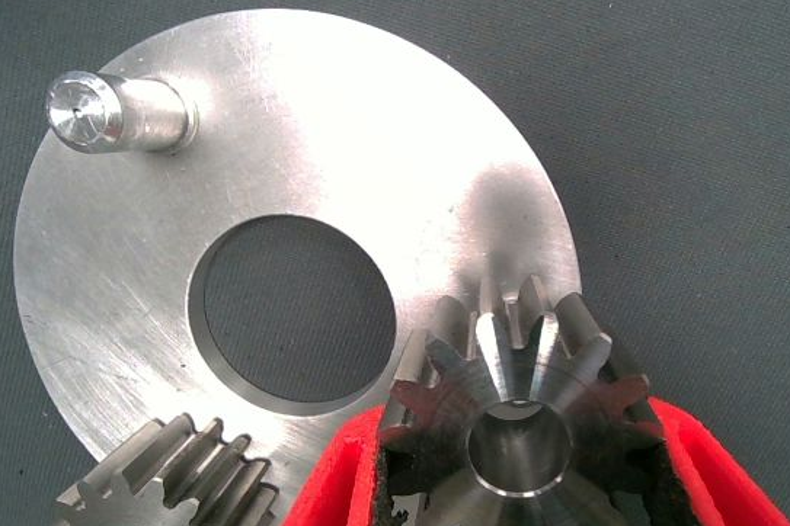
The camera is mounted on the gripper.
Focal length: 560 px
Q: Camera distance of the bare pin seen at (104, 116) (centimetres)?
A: about 10.3 centimetres
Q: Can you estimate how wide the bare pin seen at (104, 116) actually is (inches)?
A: about 0.6 inches
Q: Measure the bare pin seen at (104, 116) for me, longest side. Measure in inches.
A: about 1.2 inches
